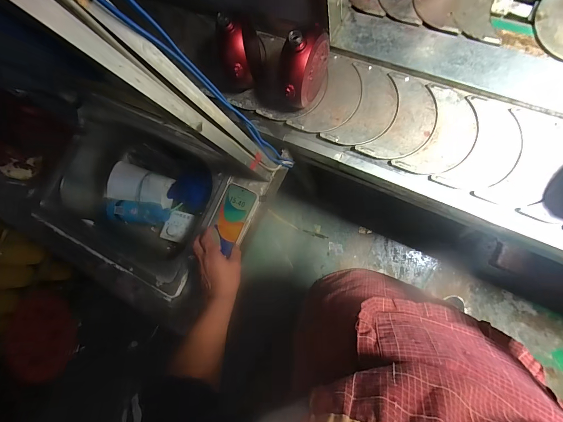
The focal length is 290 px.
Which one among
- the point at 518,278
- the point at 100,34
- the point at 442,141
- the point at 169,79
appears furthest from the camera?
the point at 518,278

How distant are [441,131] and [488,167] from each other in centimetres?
10.6

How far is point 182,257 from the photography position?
672 mm

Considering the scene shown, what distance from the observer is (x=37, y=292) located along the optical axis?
1.17 meters

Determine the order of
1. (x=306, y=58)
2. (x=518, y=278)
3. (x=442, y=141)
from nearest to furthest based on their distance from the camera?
1. (x=306, y=58)
2. (x=442, y=141)
3. (x=518, y=278)

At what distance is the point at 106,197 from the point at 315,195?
772 millimetres

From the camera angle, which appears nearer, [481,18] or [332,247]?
[481,18]

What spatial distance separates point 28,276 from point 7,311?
0.15 meters

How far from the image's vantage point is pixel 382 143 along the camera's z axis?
57.9 centimetres

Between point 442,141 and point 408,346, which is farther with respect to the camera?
point 442,141

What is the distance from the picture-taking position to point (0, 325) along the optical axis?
111.7 cm

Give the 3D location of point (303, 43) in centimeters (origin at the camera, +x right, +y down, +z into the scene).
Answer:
(3.7, -28.2, 49.5)

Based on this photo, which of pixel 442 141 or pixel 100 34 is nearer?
pixel 100 34

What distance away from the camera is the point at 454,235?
3.832 ft

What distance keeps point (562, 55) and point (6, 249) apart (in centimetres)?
159.2

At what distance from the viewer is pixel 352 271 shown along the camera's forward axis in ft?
2.04

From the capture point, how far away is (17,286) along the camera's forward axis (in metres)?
1.10

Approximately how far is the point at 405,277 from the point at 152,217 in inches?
37.98

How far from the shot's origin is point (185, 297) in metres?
0.66

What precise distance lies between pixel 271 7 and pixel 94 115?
49.4cm

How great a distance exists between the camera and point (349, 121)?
0.60 meters

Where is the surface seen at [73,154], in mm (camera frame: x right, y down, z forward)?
(-560, -151, 793)

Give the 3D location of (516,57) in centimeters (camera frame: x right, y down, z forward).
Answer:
(42.6, -27.8, 53.3)
